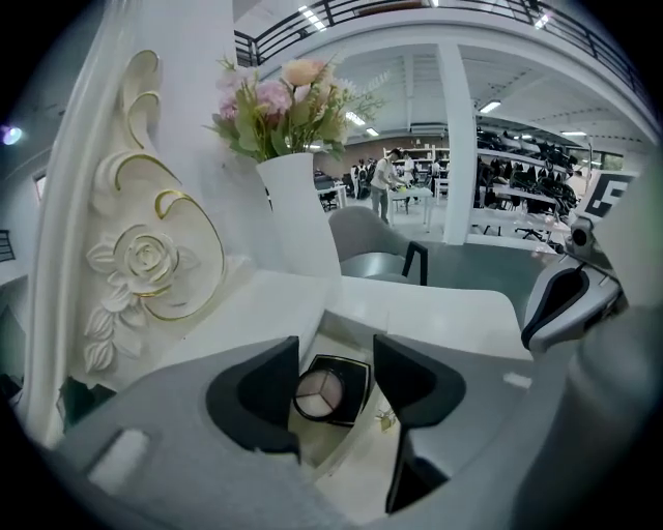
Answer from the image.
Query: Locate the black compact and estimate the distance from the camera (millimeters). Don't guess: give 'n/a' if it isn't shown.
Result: <323, 393>, 113 mm
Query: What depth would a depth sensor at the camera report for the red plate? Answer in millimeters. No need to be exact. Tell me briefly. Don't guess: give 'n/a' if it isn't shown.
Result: n/a
